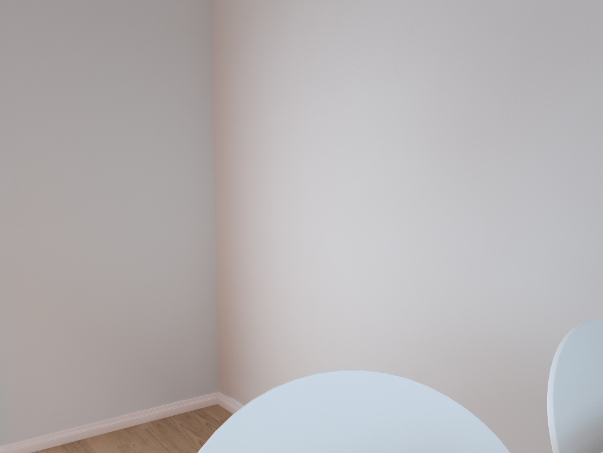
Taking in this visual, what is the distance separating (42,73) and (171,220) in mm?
893

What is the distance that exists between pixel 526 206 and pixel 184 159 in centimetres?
180

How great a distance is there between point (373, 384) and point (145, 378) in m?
2.21

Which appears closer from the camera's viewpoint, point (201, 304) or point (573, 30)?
point (573, 30)

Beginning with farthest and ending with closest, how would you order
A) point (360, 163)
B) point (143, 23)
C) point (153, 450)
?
1. point (143, 23)
2. point (153, 450)
3. point (360, 163)

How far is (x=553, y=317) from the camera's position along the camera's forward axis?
1.30 metres

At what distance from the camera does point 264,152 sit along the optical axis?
238cm

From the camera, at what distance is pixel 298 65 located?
84.5 inches

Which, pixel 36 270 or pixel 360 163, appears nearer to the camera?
pixel 360 163

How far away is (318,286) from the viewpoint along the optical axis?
2.09 meters

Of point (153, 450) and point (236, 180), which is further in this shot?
point (236, 180)

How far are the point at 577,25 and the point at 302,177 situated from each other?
1.14m

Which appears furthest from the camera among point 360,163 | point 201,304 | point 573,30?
point 201,304

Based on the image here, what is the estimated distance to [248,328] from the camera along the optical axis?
2562 mm

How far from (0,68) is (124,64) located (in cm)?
54

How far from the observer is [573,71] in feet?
4.08

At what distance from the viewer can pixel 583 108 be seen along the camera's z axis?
123cm

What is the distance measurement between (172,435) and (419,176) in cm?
169

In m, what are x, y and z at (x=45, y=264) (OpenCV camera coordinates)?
(-1.08, 0.20, 2.34)

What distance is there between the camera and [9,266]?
7.40ft

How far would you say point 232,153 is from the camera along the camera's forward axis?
2627 mm

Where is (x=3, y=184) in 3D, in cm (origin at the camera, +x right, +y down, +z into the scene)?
(-121, -15, 224)

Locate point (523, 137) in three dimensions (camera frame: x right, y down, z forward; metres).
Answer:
(0.62, -0.22, 1.36)
